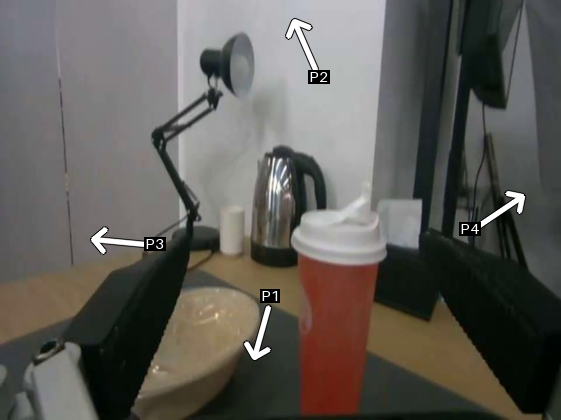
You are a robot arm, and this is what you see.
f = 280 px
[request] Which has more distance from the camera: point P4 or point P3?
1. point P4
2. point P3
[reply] 1. point P4
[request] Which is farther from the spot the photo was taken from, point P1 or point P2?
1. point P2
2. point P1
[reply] 1. point P2
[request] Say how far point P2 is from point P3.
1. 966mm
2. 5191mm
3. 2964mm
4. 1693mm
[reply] 1. 966mm
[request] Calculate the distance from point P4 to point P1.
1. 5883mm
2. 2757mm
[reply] 2. 2757mm
